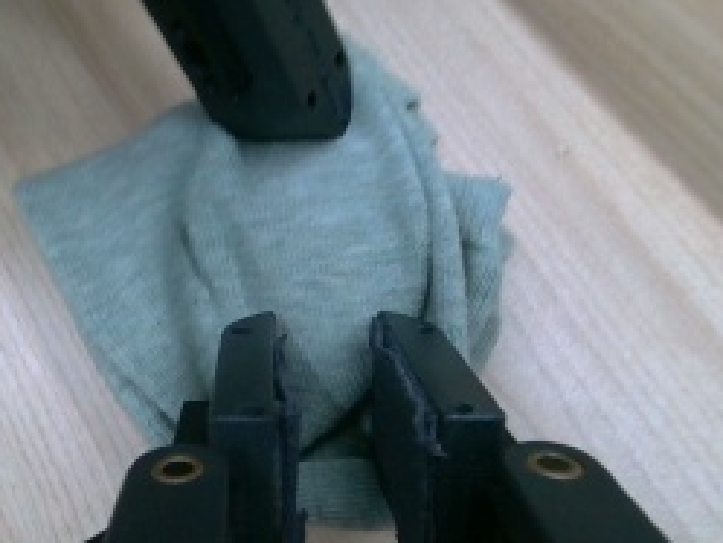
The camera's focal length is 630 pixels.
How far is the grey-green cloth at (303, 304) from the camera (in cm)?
10.4
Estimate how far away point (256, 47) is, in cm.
10.3
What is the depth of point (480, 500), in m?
0.07
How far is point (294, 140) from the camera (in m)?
0.11
